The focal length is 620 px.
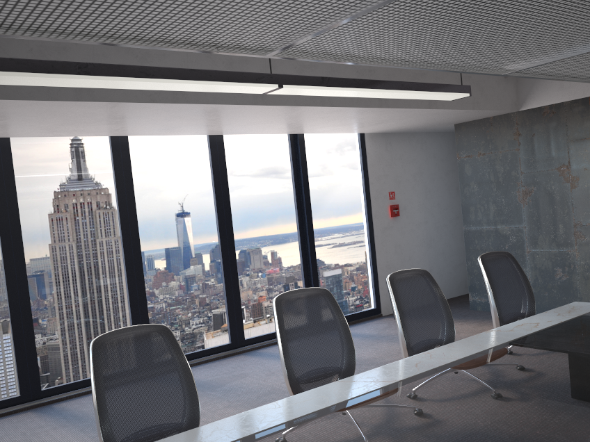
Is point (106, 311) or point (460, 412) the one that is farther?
point (106, 311)

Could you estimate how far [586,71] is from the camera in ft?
12.5

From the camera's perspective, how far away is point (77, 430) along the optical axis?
201 inches

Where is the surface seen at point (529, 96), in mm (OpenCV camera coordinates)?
(2810, -1490, 7358)

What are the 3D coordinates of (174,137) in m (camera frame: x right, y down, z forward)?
(-1.33, -0.93, 6.94)

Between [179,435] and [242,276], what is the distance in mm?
4786

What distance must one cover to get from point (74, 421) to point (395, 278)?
3.21 meters

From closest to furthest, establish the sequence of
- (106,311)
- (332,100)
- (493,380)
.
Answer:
(493,380)
(332,100)
(106,311)

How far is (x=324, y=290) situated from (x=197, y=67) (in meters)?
2.25

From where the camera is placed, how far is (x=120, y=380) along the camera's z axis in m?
2.80

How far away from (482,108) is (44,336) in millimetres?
5290

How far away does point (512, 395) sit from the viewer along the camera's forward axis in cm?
265

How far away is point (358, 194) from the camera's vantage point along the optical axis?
8.43 metres

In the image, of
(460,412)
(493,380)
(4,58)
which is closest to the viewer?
(460,412)

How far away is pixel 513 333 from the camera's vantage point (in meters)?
3.74

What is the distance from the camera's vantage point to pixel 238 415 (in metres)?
2.77

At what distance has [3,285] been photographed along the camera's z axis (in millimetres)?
5857

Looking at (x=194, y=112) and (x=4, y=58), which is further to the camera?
(x=194, y=112)

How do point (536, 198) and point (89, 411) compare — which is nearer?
point (89, 411)

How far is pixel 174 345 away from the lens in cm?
300

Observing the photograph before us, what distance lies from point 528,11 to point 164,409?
2307 millimetres

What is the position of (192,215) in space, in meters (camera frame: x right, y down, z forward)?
(-1.16, -0.06, 7.03)

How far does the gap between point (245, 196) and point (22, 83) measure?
13.9 ft
